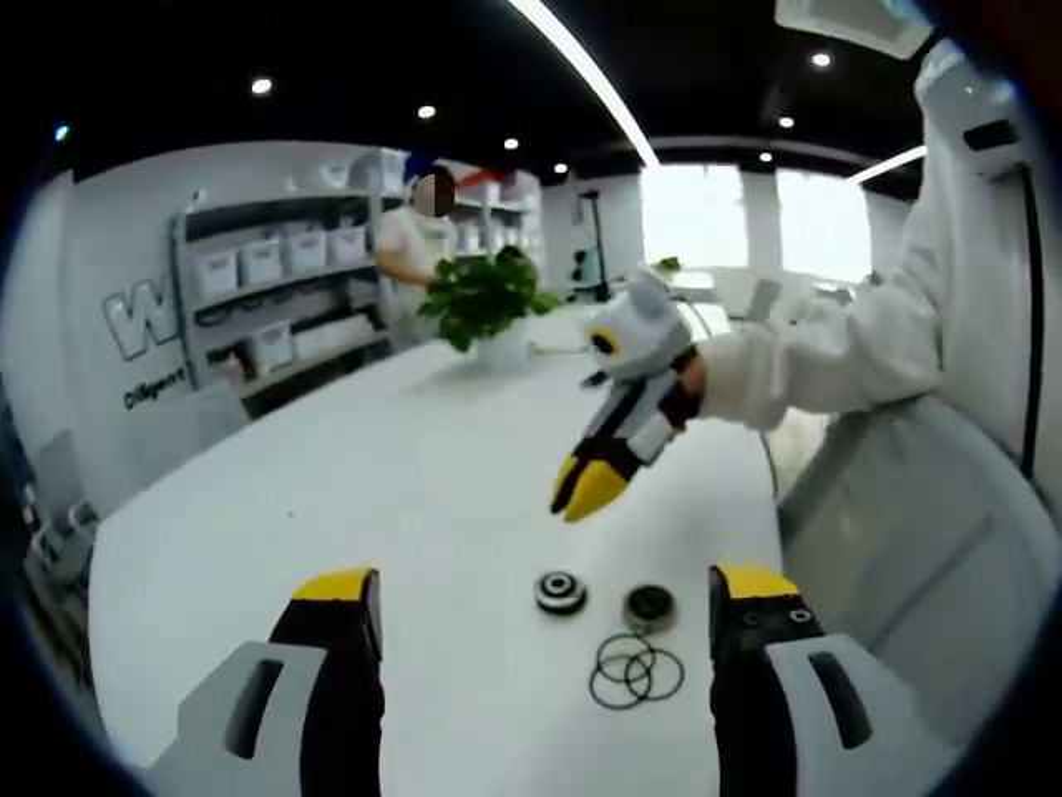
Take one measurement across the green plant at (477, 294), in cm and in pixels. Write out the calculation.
Actual size ~ 28.4 cm
Opposite edges: (431, 316), (535, 268)
Size in the image = sqrt((535 - 431)**2 + (316 - 268)**2) = 115 px
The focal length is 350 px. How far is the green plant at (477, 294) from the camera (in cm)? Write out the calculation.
Distance = focal length * actual size / size in the image = 350 * 28.4 / 115 = 86.4 cm
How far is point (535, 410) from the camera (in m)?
0.646
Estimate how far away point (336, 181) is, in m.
1.737
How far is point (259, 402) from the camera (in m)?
1.992
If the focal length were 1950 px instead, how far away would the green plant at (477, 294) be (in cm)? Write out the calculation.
Distance = focal length * actual size / size in the image = 1950 * 28.4 / 115 = 481.6 cm
